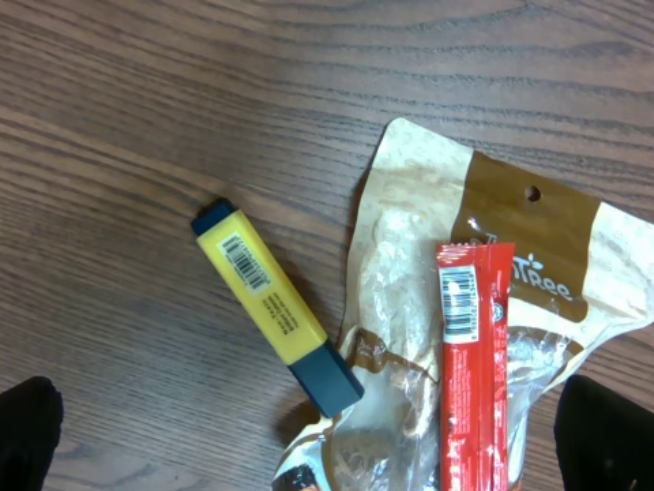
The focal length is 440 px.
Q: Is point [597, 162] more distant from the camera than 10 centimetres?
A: yes
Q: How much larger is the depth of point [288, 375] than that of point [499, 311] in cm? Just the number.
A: 4.0
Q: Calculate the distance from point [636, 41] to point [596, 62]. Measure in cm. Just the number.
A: 2.0
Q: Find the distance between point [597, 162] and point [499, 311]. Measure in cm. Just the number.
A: 9.7
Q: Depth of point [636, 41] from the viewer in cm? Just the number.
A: 21.6
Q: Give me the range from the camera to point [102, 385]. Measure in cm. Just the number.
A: 22.7
